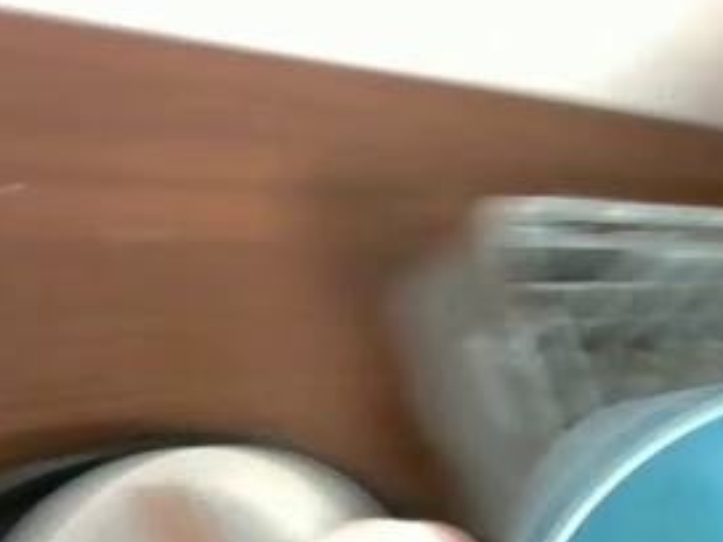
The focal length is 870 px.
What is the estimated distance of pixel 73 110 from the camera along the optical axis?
1.674 ft

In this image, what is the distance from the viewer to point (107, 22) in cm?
55.2

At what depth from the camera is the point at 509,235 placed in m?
0.465

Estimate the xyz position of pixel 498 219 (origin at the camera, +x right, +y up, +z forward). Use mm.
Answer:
(75, 28, 470)

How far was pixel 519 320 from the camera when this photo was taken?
0.454m

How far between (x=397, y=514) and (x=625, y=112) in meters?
0.469

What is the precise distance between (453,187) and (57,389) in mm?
303

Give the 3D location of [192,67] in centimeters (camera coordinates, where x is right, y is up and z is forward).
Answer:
(-10.0, 12.3, 56.4)

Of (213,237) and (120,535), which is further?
(213,237)

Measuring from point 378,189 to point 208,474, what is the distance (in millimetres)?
237

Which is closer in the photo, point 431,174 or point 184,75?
point 184,75

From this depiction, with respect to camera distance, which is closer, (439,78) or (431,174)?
(431,174)

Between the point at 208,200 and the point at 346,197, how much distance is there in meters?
0.091

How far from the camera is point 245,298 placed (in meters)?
0.497

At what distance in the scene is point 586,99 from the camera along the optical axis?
742 mm

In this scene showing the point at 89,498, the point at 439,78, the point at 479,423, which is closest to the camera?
the point at 89,498

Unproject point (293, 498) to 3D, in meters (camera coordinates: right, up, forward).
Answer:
(-0.032, -0.112, 0.429)

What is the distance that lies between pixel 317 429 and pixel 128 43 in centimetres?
25.8

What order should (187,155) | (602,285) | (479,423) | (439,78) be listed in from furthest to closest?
(439,78) → (602,285) → (187,155) → (479,423)

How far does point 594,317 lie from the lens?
22.65 inches

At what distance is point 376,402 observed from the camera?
19.66 inches

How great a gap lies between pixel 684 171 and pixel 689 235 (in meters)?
0.199

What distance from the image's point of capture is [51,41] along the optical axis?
0.528 m
